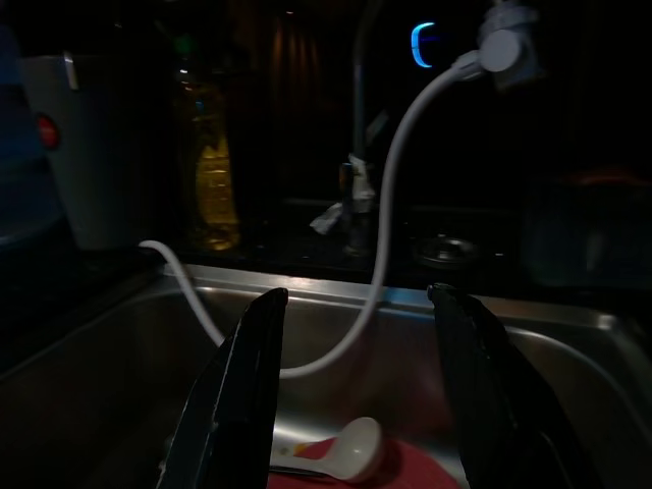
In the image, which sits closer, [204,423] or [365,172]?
[204,423]

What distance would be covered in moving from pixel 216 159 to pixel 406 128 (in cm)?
25.5

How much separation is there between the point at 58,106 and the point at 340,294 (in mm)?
381

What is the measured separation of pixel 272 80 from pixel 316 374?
0.35m

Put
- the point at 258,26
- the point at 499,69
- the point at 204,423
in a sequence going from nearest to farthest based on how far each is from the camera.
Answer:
1. the point at 204,423
2. the point at 499,69
3. the point at 258,26

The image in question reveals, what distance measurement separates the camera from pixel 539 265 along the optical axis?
40.4 centimetres

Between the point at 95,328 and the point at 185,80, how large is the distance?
289mm

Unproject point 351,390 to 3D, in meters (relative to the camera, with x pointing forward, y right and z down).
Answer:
(0.464, 0.025, 0.174)

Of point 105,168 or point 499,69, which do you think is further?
point 105,168

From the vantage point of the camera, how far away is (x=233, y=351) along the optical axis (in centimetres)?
7.8

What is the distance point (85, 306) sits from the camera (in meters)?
0.43

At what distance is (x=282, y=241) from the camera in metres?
0.53

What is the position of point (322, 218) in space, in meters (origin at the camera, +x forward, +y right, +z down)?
(0.444, -0.008, -0.021)

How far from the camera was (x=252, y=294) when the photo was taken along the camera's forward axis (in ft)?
1.54

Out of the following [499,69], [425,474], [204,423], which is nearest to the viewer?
[204,423]

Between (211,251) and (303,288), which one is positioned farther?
(211,251)

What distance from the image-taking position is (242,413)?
0.219ft

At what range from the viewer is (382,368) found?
0.44m

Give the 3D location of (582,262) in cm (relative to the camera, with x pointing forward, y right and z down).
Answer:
(38.3, 23.7, 2.3)

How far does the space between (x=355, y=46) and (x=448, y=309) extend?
0.37m

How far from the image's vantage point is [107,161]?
1.606ft

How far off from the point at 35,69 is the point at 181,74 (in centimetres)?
15.7

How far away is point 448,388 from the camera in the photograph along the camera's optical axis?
0.310 ft
